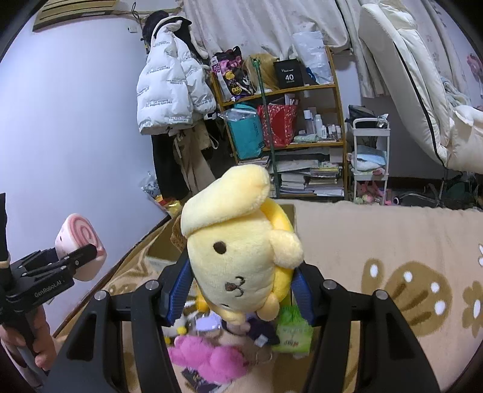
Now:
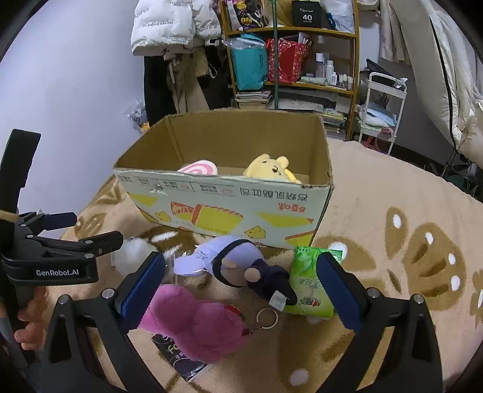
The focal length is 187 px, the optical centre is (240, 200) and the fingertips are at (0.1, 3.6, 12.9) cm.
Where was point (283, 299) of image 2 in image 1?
[265, 340]
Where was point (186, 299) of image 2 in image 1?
[205, 344]
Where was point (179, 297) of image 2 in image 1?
[200, 343]
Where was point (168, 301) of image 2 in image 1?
[193, 345]
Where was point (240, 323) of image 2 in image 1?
[241, 357]
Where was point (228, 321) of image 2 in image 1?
[233, 356]
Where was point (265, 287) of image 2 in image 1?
[254, 333]
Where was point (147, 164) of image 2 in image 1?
[170, 255]
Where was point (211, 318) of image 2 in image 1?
[222, 355]
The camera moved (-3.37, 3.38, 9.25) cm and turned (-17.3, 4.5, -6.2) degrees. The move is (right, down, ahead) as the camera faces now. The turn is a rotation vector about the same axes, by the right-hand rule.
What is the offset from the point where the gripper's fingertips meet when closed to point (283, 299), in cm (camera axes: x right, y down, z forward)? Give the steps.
Match in image 1: (265, 340)
Lens distortion: noticeable, but triangulation still works here
With the camera's turn undone = (265, 340) rotated by (17.3, -4.5, 6.2) degrees = (237, 267)
Disparity in x = 237 - 283 = -46 px
Pixels from centre = 237 - 240 = -3 px
Depth = (focal length × move right - pixels from centre × move ahead) / disparity = (187 × (-3.37) - (-3) × 9.25) / (-46) = (-630.19 - (-27.75)) / (-46) = -602.44 / (-46) = 13.1 cm
Right of the camera ≈ 3.4 cm
Down from the camera ≈ 7.8 cm
Offset = (right, down, depth) - fingertips = (3.4, 7.8, 13.1) - (0.1, 3.6, 12.9) = (3.3, 4.2, 0.2) cm
Between the fingers? no
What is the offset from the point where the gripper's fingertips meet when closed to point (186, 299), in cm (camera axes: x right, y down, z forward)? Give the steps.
Match in image 1: (205, 344)
Lens distortion: too large to triangulate
Depth ≈ 14.9 cm
Right of the camera ≈ -5.0 cm
Down from the camera ≈ 9.0 cm
Offset = (right, down, depth) - fingertips = (-5.0, 9.0, 14.9) - (0.1, 3.6, 12.9) = (-5.1, 5.4, 2.0) cm
Between the fingers? no
